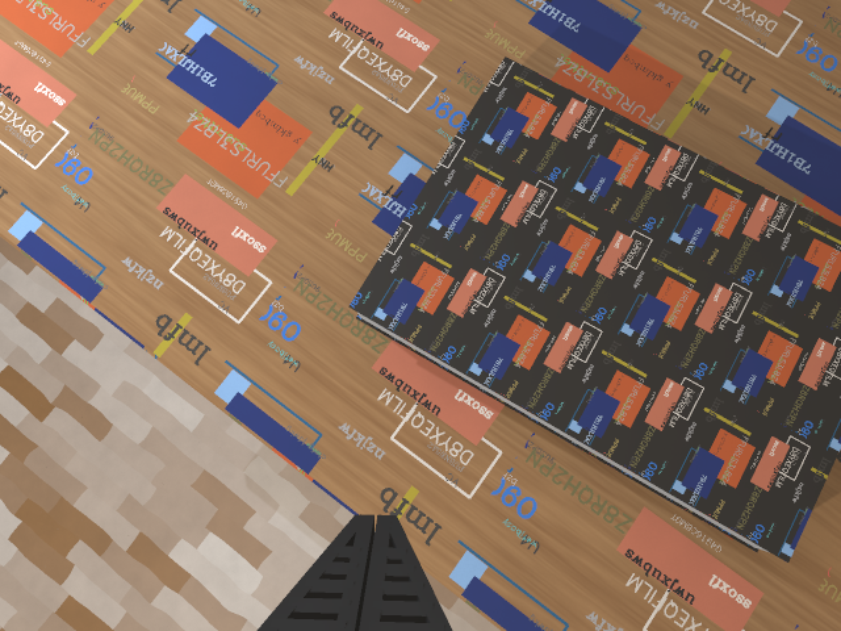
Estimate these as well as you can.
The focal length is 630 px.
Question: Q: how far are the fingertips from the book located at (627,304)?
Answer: 20.8 cm

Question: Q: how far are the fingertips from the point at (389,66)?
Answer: 30.2 cm

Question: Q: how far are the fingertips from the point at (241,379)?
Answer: 21.3 cm

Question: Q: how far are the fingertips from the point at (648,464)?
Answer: 19.2 cm

